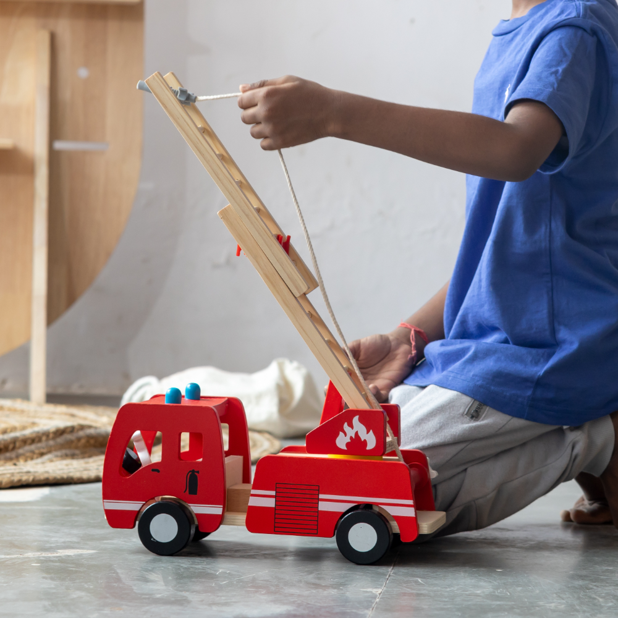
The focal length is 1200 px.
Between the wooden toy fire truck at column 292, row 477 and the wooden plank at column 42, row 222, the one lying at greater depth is the wooden plank.
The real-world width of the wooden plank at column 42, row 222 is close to 2.2 cm.
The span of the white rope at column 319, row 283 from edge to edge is 0.4 cm.
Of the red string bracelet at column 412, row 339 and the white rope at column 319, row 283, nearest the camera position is the white rope.
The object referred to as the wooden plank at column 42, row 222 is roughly 66.1 cm long.
